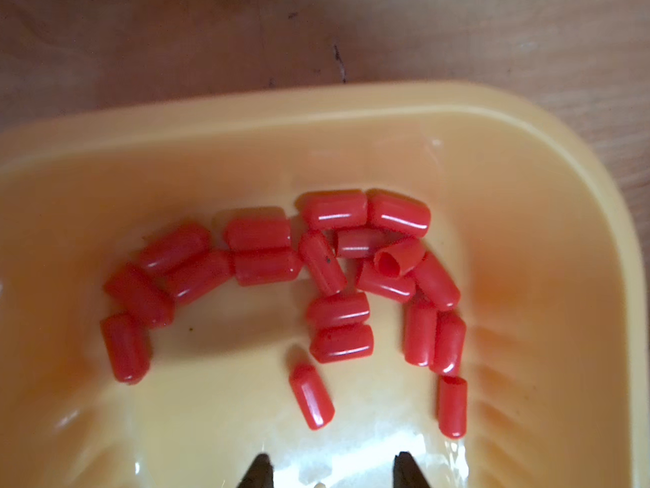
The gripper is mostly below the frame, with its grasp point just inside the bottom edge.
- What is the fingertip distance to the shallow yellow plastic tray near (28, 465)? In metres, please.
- 0.082 meters.
